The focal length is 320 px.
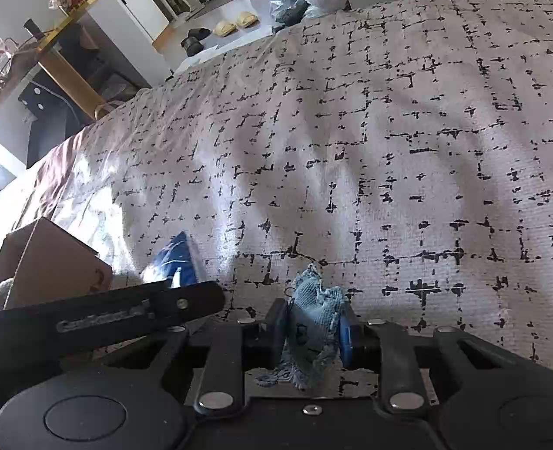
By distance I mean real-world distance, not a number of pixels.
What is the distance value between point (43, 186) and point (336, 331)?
77.2cm

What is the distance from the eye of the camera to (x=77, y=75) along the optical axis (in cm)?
83.8

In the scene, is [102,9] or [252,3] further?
[252,3]

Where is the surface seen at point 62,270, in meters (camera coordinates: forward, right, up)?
(0.241, -0.191, -0.039)

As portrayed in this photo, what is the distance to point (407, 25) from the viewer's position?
276 millimetres

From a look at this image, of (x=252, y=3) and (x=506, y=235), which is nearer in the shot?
(x=506, y=235)

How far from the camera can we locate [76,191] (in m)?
0.485

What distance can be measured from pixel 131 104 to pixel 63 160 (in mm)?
242

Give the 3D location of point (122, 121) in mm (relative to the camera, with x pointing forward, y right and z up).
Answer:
(503, -273, 178)

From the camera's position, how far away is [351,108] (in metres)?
0.259

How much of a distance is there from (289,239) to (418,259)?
0.085 m

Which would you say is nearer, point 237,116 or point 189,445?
point 189,445

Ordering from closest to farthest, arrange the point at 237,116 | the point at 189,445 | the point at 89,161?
the point at 189,445 → the point at 237,116 → the point at 89,161

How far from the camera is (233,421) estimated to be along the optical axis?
0.052 metres

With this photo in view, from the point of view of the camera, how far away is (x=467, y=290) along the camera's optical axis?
0.479 ft

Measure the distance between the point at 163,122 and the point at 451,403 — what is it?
45.3cm

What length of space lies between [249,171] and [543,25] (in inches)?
12.92

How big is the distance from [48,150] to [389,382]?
1.497 meters

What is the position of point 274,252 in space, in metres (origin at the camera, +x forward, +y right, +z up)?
(0.215, -0.002, -0.018)

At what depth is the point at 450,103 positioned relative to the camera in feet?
0.688

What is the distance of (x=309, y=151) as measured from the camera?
252 mm

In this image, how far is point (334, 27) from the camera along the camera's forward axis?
1.110 feet

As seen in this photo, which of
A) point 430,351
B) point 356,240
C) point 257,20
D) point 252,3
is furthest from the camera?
point 252,3
